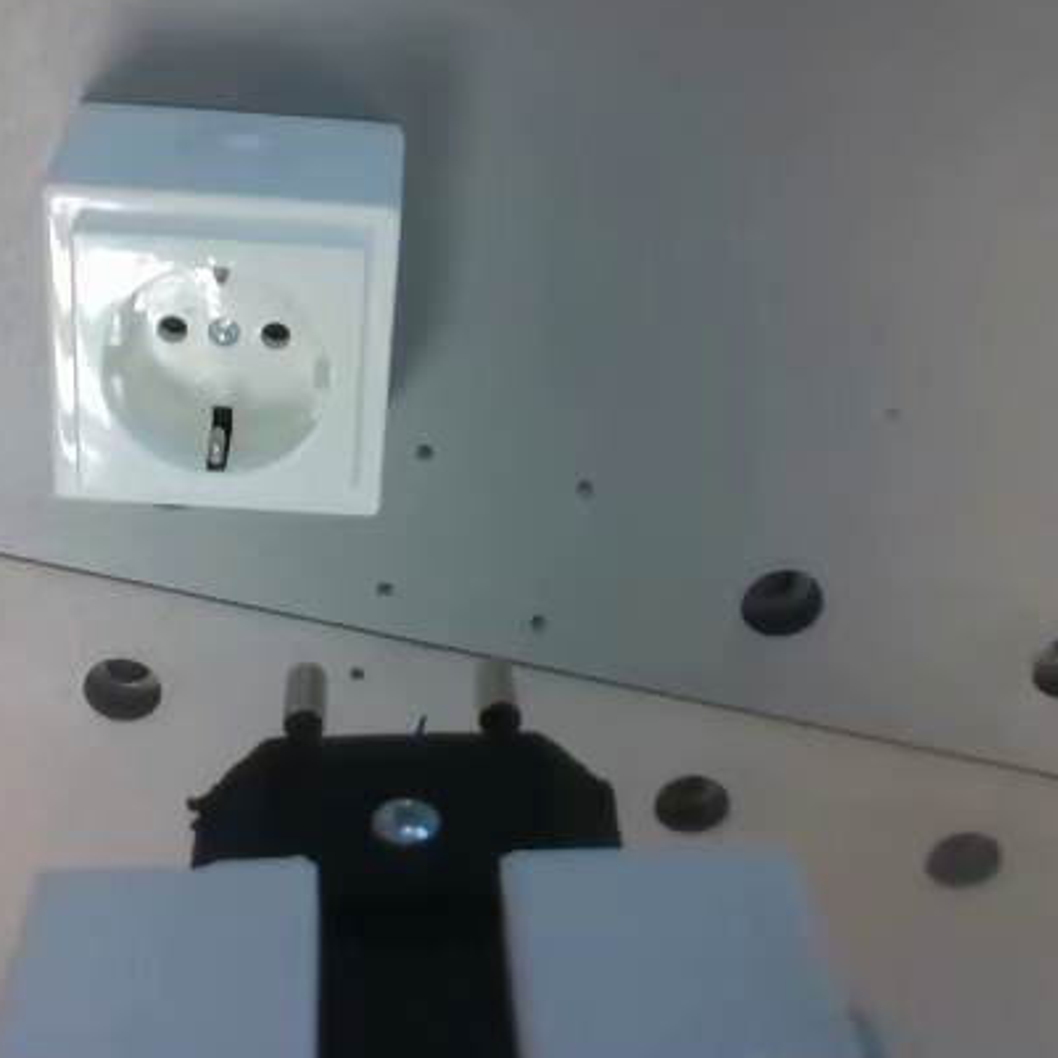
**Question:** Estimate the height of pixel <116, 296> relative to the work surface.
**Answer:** ~50 millimetres.

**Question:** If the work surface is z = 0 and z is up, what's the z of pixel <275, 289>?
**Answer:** ~45 millimetres.

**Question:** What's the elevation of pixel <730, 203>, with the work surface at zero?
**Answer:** ~0 millimetres.

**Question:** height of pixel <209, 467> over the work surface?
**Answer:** ~50 millimetres.

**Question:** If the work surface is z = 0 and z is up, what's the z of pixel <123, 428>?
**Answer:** ~49 millimetres.

